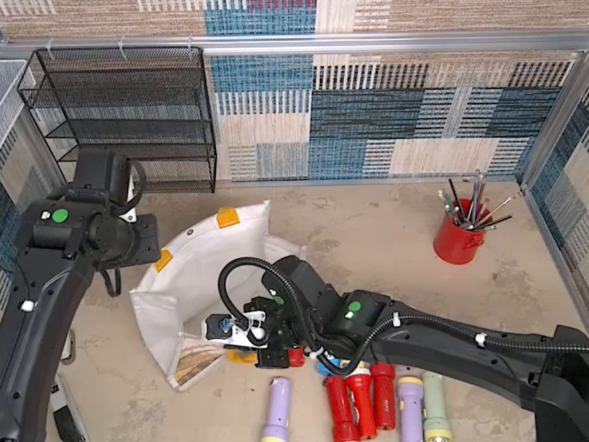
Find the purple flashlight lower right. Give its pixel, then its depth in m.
(412, 396), 0.858 m
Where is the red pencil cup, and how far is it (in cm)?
(458, 237), 101.0 cm
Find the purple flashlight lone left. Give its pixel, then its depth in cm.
(279, 388), 87.7 cm
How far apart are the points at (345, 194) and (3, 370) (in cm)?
92.5
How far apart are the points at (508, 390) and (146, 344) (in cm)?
64.3
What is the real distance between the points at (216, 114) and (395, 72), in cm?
40.6
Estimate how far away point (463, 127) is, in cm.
116.1
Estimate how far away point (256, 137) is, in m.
1.171
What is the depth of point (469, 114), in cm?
113.0
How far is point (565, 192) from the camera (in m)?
1.122
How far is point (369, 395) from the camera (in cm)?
86.9
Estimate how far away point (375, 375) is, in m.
0.891
